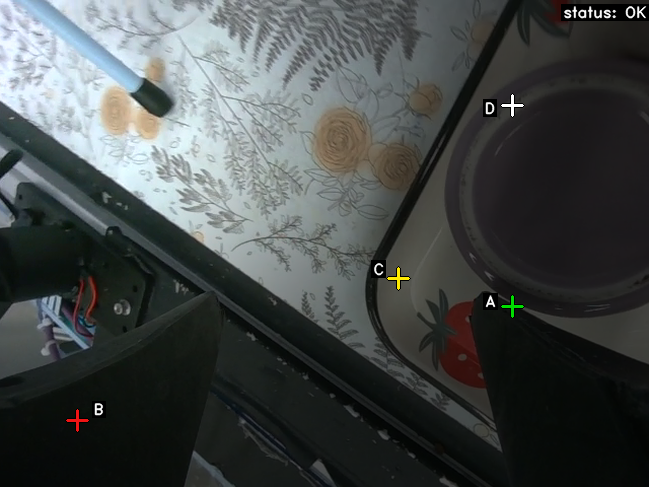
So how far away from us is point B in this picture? 7.3 centimetres
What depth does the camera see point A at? 12.2 centimetres
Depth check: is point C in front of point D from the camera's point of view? nope
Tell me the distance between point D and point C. 13.1 centimetres
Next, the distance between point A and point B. 10.7 centimetres
